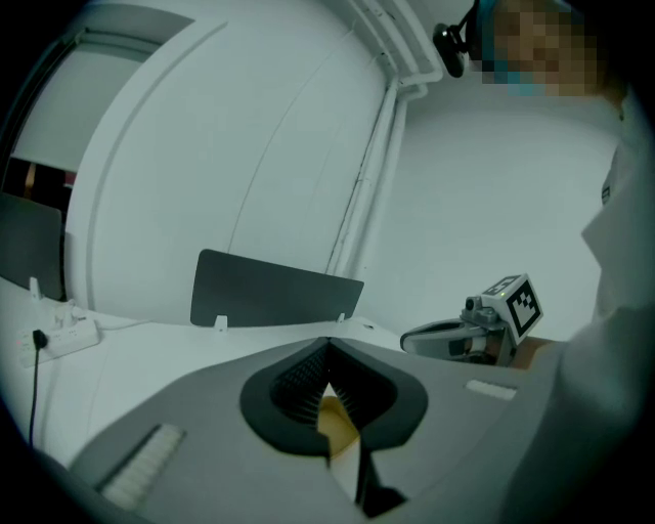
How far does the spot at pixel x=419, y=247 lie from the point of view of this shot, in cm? It's 89.3 centimeters away.
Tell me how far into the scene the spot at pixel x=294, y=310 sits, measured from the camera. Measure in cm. 59.0 centimeters from the camera.
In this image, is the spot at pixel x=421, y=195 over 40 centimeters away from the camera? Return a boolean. True
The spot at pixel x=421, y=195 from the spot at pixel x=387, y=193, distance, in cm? I'd say 24.8 centimeters.
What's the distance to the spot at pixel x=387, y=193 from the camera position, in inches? Depth: 37.0 inches.
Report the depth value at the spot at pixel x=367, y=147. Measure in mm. The depth is 826 millimeters.
